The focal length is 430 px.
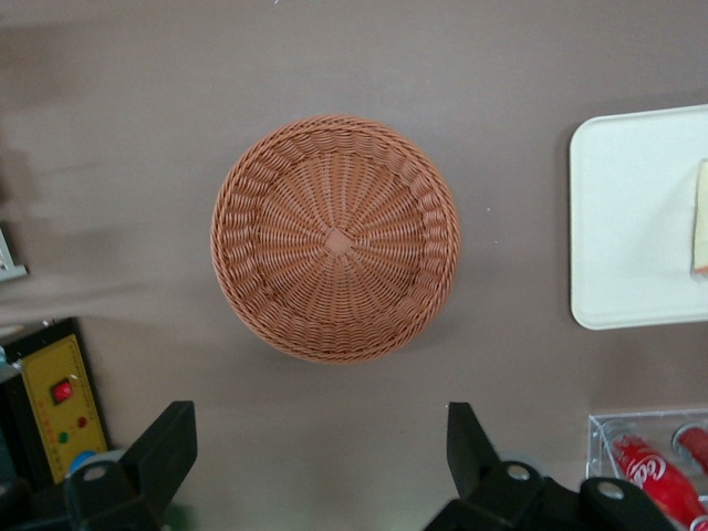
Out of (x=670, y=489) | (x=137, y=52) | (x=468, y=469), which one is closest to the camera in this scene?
(x=468, y=469)

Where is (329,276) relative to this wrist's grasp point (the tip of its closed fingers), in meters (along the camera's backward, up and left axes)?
(-0.394, 0.046, 0.024)

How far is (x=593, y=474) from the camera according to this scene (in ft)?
1.99

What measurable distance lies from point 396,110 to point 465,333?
0.987 feet

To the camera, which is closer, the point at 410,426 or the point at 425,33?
the point at 425,33

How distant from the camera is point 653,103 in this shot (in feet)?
1.67

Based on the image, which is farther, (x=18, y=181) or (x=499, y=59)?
(x=18, y=181)

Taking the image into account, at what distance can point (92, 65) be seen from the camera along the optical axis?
52.7 centimetres

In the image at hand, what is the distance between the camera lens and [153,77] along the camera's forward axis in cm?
52.6

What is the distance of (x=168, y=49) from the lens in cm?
51.9

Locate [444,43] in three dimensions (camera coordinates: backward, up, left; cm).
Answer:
(-50.5, 26.9, -10.3)

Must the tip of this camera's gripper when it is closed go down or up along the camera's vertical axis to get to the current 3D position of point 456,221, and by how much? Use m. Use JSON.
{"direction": "up", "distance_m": 0.109}

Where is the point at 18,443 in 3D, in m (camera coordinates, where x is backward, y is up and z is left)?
(-0.488, -0.196, 0.386)

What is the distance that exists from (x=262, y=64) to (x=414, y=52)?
0.600ft

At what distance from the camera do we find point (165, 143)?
0.54m

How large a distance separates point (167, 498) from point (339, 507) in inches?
22.97

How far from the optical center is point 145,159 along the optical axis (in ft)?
1.79

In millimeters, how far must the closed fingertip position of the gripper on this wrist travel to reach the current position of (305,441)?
497

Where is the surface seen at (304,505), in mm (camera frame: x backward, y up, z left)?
(-638, -349, 78)

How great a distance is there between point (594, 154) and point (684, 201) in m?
0.13

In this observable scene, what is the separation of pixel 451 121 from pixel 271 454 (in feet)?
1.71

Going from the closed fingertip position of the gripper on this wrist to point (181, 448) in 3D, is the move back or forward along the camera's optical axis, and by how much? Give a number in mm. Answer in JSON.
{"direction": "back", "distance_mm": 26}

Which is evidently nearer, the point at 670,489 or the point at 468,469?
the point at 468,469

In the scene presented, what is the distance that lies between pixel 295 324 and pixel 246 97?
0.29 meters

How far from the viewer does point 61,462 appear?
1.756 ft

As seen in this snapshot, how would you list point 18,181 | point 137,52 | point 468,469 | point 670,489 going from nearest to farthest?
point 468,469, point 670,489, point 137,52, point 18,181

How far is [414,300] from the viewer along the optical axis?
53.4cm
